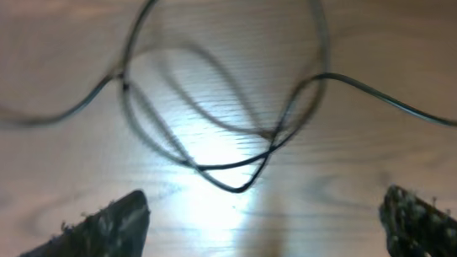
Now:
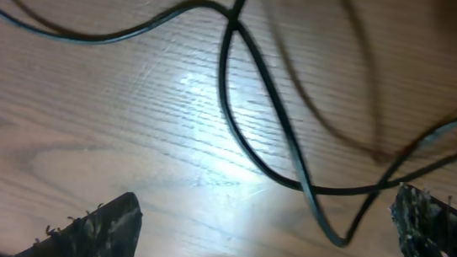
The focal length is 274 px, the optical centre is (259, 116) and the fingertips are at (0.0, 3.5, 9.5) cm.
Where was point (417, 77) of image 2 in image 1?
[259, 77]
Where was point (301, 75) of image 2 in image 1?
[194, 99]
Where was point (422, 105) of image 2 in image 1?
[272, 93]
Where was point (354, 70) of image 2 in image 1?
[221, 85]
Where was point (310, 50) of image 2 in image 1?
[192, 82]
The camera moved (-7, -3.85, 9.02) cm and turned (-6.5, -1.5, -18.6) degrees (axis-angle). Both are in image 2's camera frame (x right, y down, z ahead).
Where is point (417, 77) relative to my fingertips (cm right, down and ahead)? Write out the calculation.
In image 1: (259, 77)
Lens distortion: small
With the camera's turn undone = (259, 77) rotated by (6.5, 1.5, 18.6) degrees = (284, 48)
Parallax in x = 284 - 417 = -133 px
Pixels from centre = 284 - 259 = 25 px
Depth = (focal length · move right - pixels from centre · move ahead) / parallax = (274 · (-7) - 25 · 9.02) / (-133) = (-1918 - 225.5) / (-133) = -2143.5 / (-133) = 16.1 cm
Right of the camera = (x - centre x) · depth / focal length = (417 - 259) · 16.1 / 274 = 9.3 cm
Down from the camera = (y - centre y) · depth / focal length = (77 - 116) · 16.1 / 274 = -2.3 cm
Offset = (right, down, depth) - fingertips = (9.3, -2.3, 16.1) - (0.0, 3.5, 9.5) = (9.3, -5.8, 6.6) cm
Between the fingers? no
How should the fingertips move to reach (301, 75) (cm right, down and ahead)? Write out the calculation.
In image 1: (194, 99)
Lens distortion: small
With the camera's turn undone = (194, 99) rotated by (6.5, 1.5, 18.6) degrees = (214, 49)
Parallax in x = 214 - 301 = -87 px
Pixels from centre = 214 - 259 = -45 px
Depth = (focal length · move right - pixels from centre · move ahead) / parallax = (274 · (-7) - (-45) · 9.02) / (-87) = (-1918 - (-405.9)) / (-87) = -1512.1 / (-87) = 17.4 cm
Right of the camera = (x - centre x) · depth / focal length = (301 - 259) · 17.4 / 274 = 2.7 cm
Down from the camera = (y - centre y) · depth / focal length = (75 - 116) · 17.4 / 274 = -2.6 cm
Offset = (right, down, depth) - fingertips = (2.7, -2.6, 17.4) - (0.0, 3.5, 9.5) = (2.7, -6.1, 7.9) cm
Between the fingers? no
